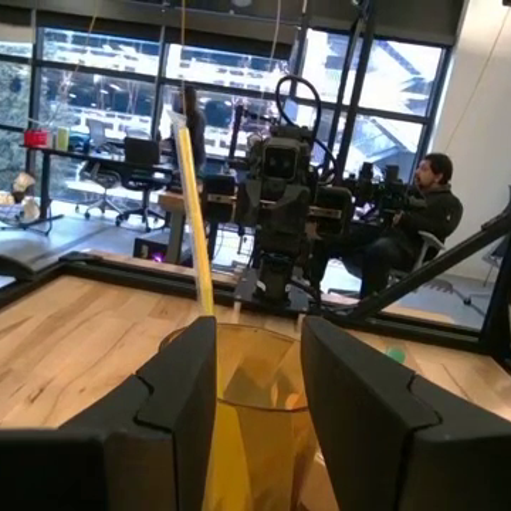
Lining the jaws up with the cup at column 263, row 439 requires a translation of 0.8 cm right and 8.6 cm down.
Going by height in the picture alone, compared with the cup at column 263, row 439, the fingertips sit higher.
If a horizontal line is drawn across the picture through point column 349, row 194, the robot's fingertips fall below it.
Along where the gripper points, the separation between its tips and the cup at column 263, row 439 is 6.5 cm.
